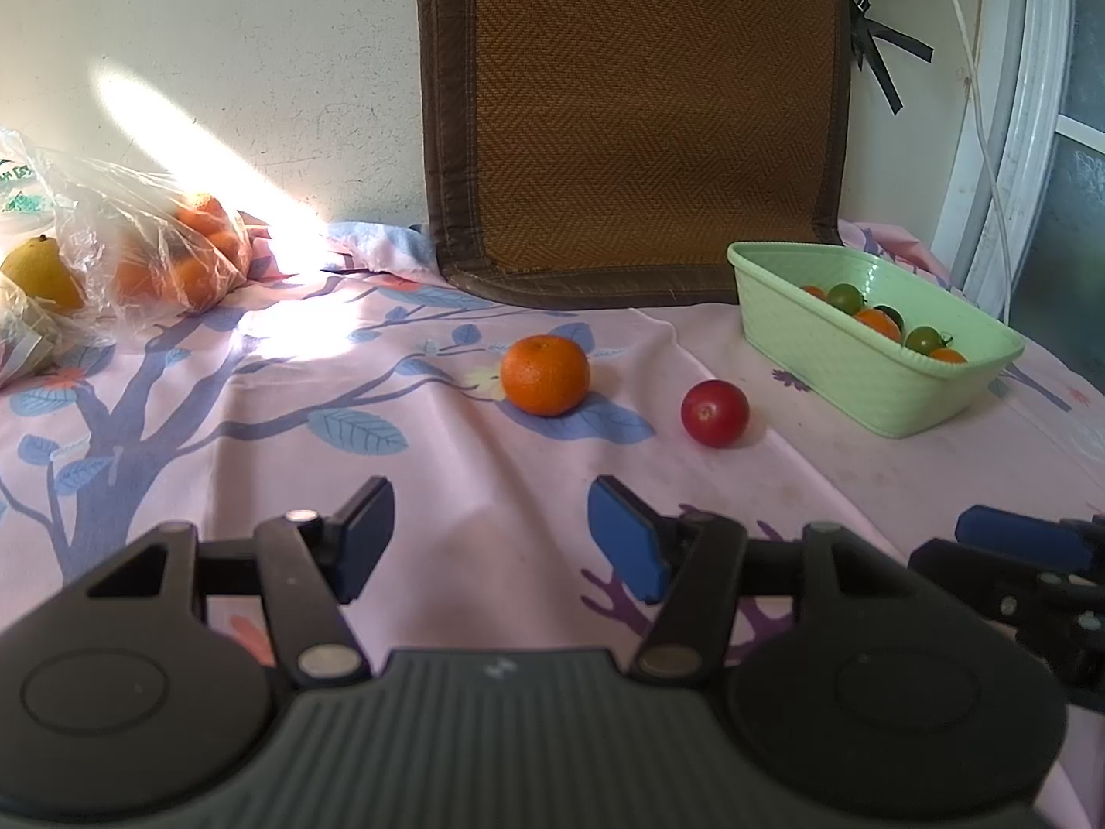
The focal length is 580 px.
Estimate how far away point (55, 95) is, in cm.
28.3
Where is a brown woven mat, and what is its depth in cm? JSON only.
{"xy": [634, 87], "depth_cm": 38.3}
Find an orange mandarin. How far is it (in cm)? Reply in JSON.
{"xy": [546, 375], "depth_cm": 23.5}
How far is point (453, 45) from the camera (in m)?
0.345
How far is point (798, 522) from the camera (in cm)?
19.4
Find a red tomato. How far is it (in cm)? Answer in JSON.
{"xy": [715, 413], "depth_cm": 22.4}
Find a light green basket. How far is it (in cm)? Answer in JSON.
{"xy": [866, 369], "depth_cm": 24.1}
